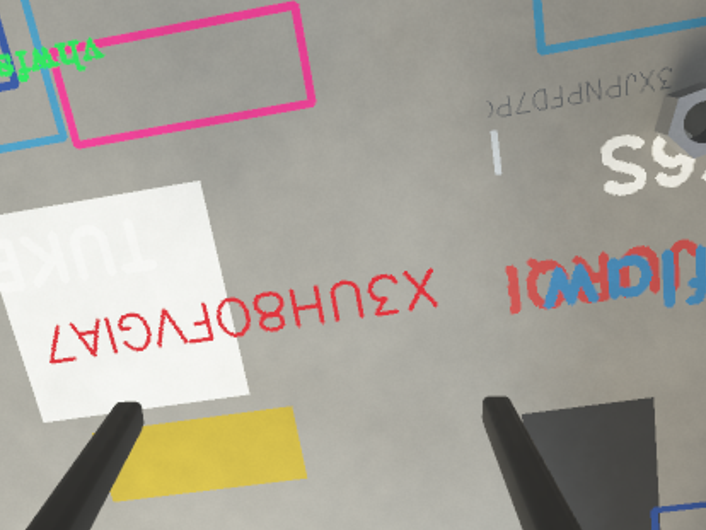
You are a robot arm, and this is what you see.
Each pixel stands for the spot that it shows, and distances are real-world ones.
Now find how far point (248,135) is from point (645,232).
11.1 cm
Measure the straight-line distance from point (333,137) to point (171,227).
5.2 cm
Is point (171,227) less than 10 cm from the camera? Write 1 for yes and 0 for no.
0
